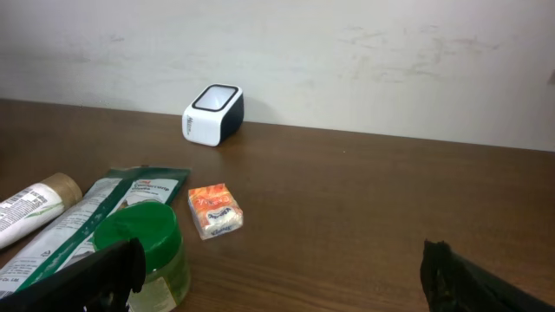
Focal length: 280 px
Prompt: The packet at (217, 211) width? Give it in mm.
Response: About 55 mm

